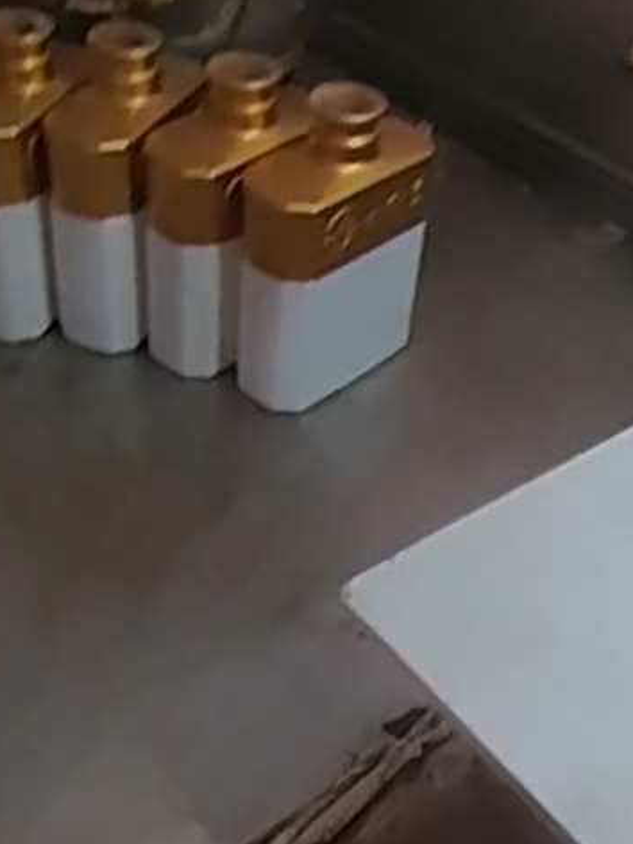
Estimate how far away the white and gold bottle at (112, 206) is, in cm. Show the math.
Opposite edges: (140, 21), (67, 340)
True size ≈ 17.8 cm
Apparent size = √((140 - 67)² + (340 - 21)²) = 327 px
Focal length ≈ 1150 px
Distance = focal length · true size / apparent size = 1150 · 17.8 / 327 = 62.6 cm
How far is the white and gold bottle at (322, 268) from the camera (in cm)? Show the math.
Opposite edges: (339, 80), (303, 411)
True size ≈ 17.7 cm
Apparent size = √((339 - 303)² + (411 - 80)²) = 333 px
Distance = focal length · true size / apparent size = 1150 · 17.7 / 333 = 61.1 cm
